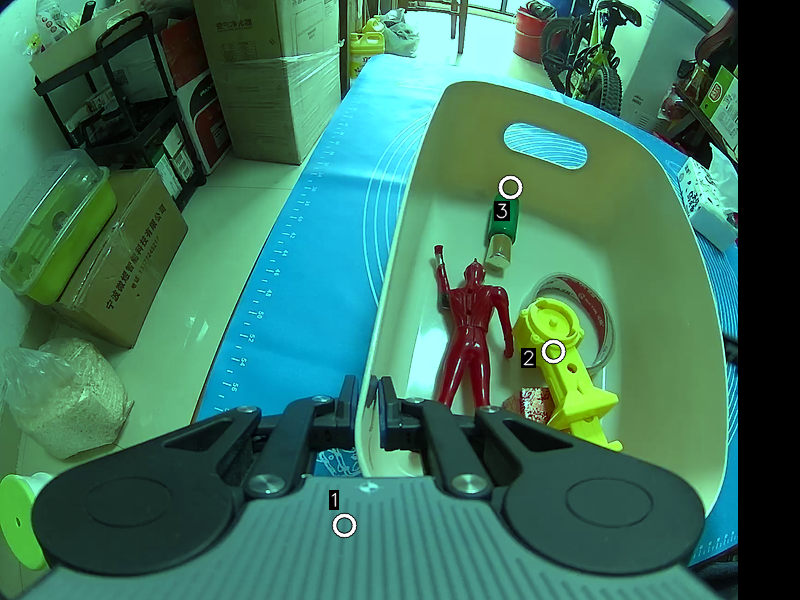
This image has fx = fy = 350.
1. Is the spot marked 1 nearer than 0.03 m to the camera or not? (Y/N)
N
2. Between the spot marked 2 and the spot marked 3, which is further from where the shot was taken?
The spot marked 3
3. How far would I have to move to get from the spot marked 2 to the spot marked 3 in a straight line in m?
0.183 m
